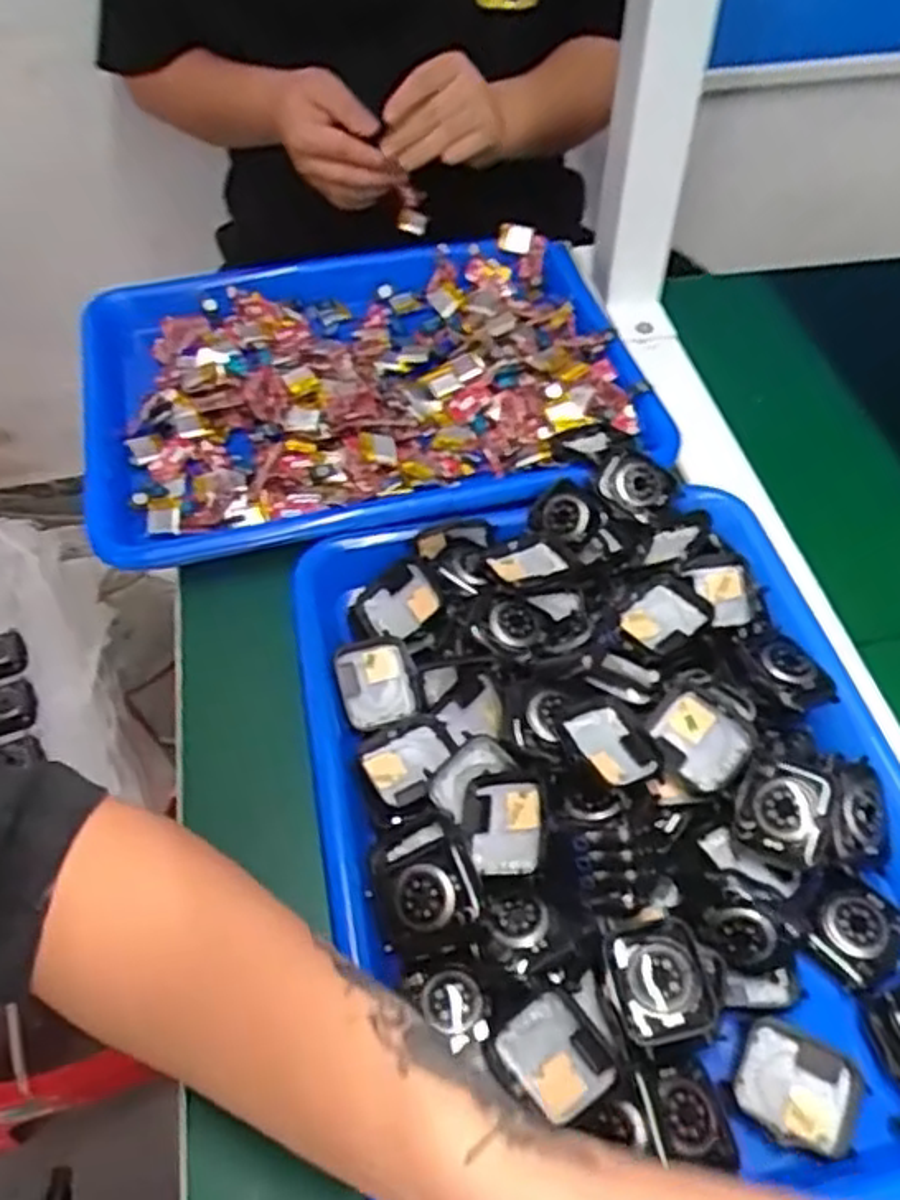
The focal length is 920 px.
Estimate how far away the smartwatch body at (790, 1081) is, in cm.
33.8
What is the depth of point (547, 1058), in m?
0.325
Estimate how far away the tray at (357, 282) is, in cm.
59.2
